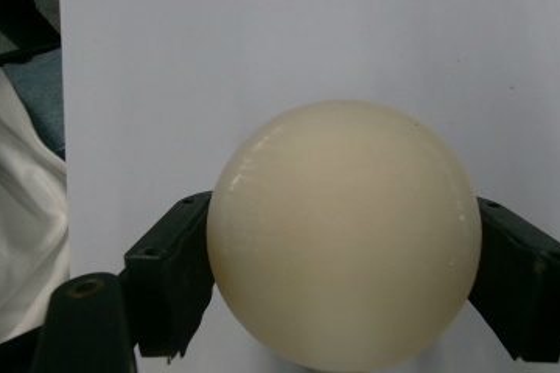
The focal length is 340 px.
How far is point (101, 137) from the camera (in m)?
0.13
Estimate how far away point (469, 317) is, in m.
0.12
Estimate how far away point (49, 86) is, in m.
0.25
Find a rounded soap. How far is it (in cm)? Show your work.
Pixel: (344, 218)
Edge pixels: (207, 236), (479, 236)
Apparent span = 479 − 207 = 272 px
True span ≈ 6.1 cm
Distance from the camera = focal length × true span ÷ apparent span = 340 × 6.1 ÷ 272 = 7.6 cm
